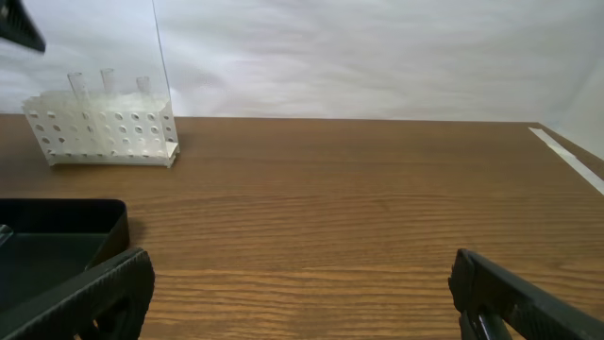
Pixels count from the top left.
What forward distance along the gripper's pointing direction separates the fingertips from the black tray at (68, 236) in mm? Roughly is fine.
about 149 millimeters

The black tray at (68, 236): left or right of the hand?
left

